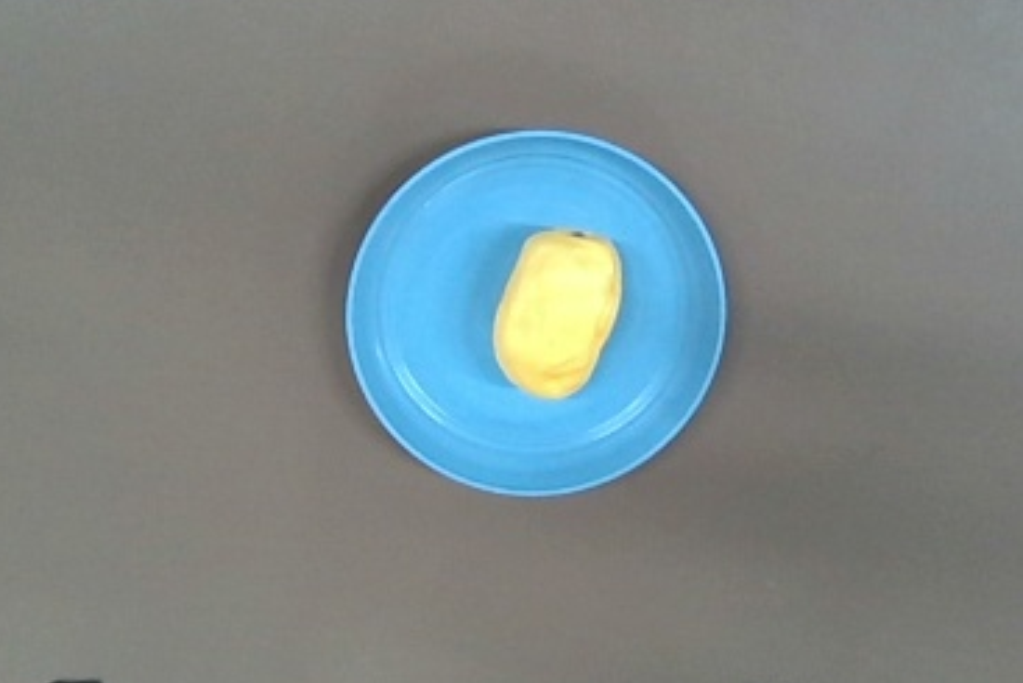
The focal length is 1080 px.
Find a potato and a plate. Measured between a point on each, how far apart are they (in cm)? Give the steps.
Potato: pixel (564, 294), depth ~ 53.6 cm
Plate: pixel (439, 252), depth ~ 56.7 cm
Difference in the image plane ~ 6.8 cm
Depth difference = 56.7 - 53.6 = 3.1 cm
Distance = sqrt(difference in the image plane**2 + depth difference**2) = sqrt(6.8**2 + 3.1**2) = 7.5 cm
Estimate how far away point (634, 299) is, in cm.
57.6
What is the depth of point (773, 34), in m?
0.55
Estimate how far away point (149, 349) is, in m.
0.58
